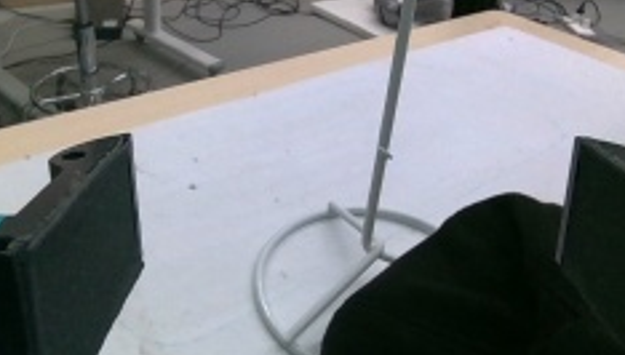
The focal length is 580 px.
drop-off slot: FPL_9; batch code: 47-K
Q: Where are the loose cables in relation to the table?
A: The cables are on the floor behind the table.
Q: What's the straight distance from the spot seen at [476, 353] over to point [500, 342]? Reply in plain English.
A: I'd say 1.0 centimetres.
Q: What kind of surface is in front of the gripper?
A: It is a white tabletop with a light wood-coloured border.
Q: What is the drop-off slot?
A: FPL_9
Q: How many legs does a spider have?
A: Eight legs
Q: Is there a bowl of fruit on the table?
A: No, there isn't.
